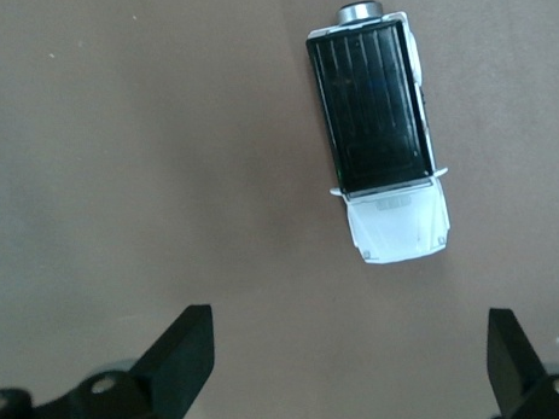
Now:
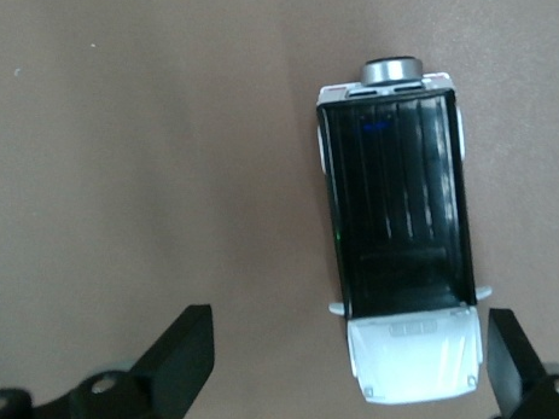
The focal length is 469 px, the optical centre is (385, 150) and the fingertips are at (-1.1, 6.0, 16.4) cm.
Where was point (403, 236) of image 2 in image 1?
[375, 129]
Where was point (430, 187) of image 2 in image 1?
[390, 92]
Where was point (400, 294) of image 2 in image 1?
[379, 173]
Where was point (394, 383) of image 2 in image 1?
[384, 246]
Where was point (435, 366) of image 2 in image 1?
[412, 230]
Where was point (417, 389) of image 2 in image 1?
[402, 250]
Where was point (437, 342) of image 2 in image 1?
[412, 211]
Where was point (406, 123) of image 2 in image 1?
[369, 48]
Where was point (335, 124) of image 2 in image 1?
[318, 54]
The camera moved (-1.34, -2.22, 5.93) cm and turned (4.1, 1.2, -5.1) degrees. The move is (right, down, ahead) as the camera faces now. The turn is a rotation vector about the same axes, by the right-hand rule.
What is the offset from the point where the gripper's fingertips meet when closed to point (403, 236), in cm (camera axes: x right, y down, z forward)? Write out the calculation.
Same point in image 1: (375, 129)
Lens distortion: small
With the camera's turn undone = (375, 129) rotated by (-4.1, -1.2, 5.1) degrees = (366, 161)
Disparity in y = 161 − 236 = -75 px
Pixels from centre = 161 − 150 = 11 px
Depth = (focal length × move down − pixels from centre × move ahead) / disparity = (469 × (-2.22) − 11 × 5.93) / (-75) = (-1041.18 − 65.23) / (-75) = -1106.41 / (-75) = 14.8 cm
Right of the camera = (x − centre x) × depth / focal length = (403 − 385) × 14.8 / 469 = 0.6 cm
Down from the camera = (y − centre y) × depth / focal length = (236 − 150) × 14.8 / 469 = 2.7 cm
Offset = (right, down, depth) − fingertips = (0.6, 2.7, 14.8) − (-1.1, 6.0, 16.4) = (1.7, -3.3, -1.6) cm
Would closing now pinch that exact spot? no
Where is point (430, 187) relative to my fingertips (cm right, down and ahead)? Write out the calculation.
Same point in image 1: (390, 92)
Lens distortion: small
With the camera's turn undone = (390, 92) rotated by (-4.1, -1.2, 5.1) degrees = (384, 126)
Disparity in y = 126 − 187 = -61 px
Pixels from centre = 126 − 150 = -24 px
Depth = (focal length × move down − pixels from centre × move ahead) / disparity = (469 × (-2.22) − (-24) × 5.93) / (-61) = (-1041.18 − (-142.32)) / (-61) = -898.86 / (-61) = 14.7 cm
Right of the camera = (x − centre x) × depth / focal length = (430 − 385) × 14.7 / 469 = 1.4 cm
Down from the camera = (y − centre y) × depth / focal length = (187 − 150) × 14.7 / 469 = 1.2 cm
Offset = (right, down, depth) − fingertips = (1.4, 1.2, 14.7) − (-1.1, 6.0, 16.4) = (2.5, -4.8, -1.7) cm
Would closing now pinch that exact spot? no
